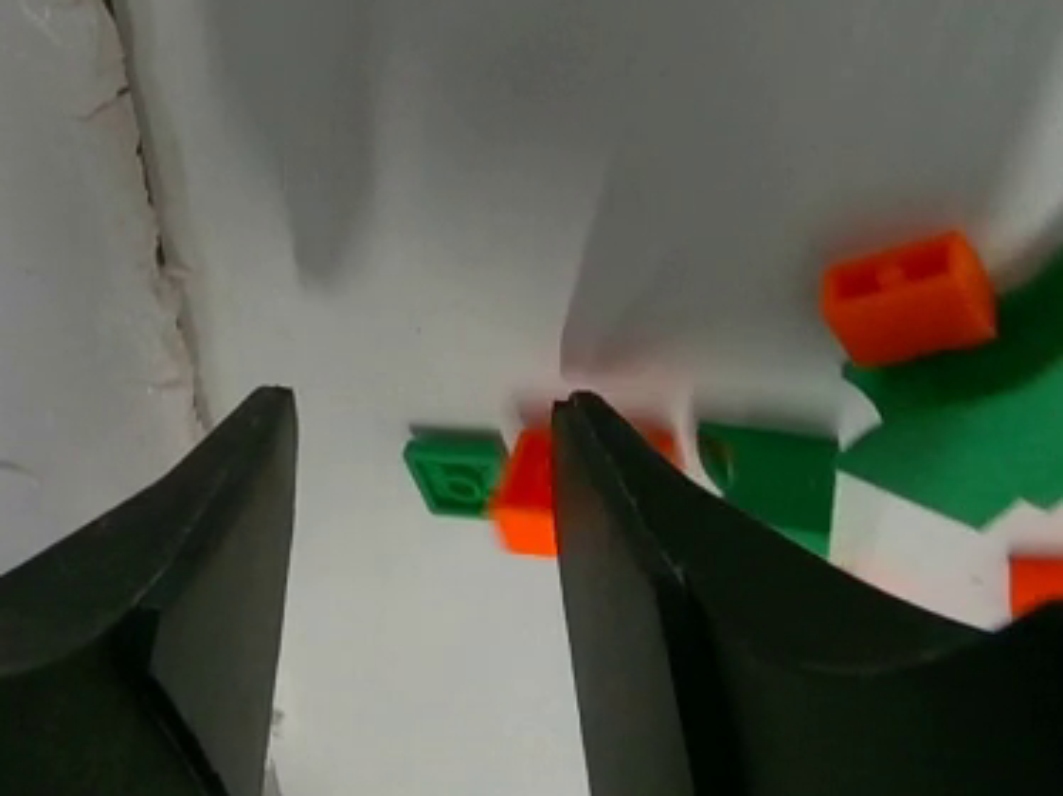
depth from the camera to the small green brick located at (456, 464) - 17.6 cm
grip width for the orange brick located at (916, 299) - 1.7 cm
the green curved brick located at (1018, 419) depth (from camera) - 11.6 cm
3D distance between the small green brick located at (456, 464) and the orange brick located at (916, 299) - 8.0 cm
